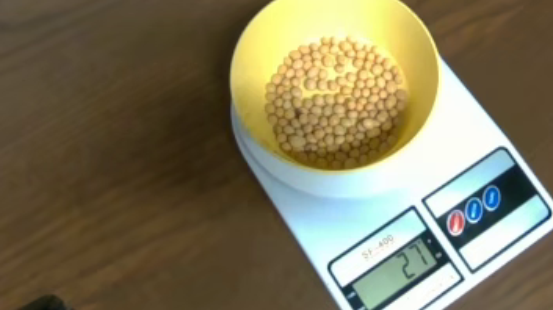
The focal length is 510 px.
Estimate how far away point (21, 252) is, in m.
0.344
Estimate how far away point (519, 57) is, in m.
0.384
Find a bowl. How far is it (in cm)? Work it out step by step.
Position in the image: (334, 8)
Edge pixels: (231, 90), (437, 90)
Size in pixels = 437 - 231 = 206 px
Real size ≈ 11.8 cm
Depth = focal length * real size / size in pixels = 510 * 11.8 / 206 = 29.2 cm
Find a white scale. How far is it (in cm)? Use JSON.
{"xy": [404, 246], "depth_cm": 32.0}
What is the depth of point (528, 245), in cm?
32.4
